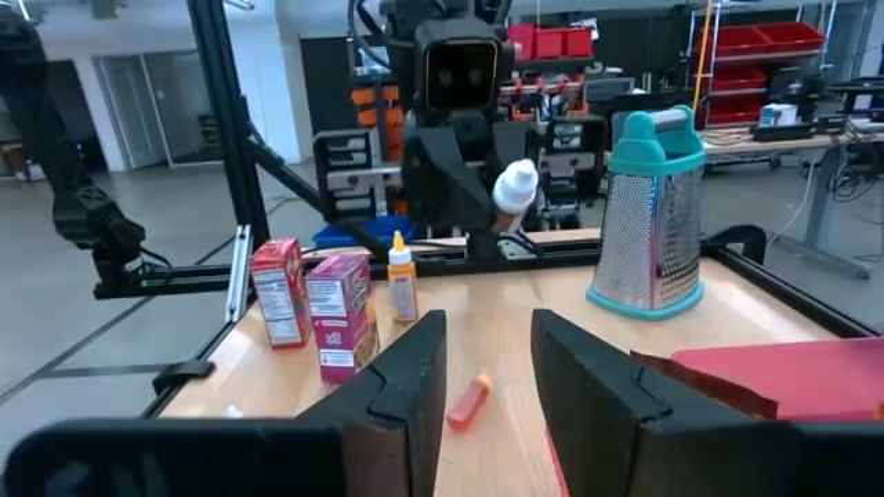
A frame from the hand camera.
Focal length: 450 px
Need to align with the brown packet at 732,394: what's my horizontal and vertical correction (cm)?
Right: 14.8 cm; down: 10.3 cm.
Robot, how far forward along the tool axis is the brown packet at 732,394 from your fingertips (cm)?
Around 10.4 cm.
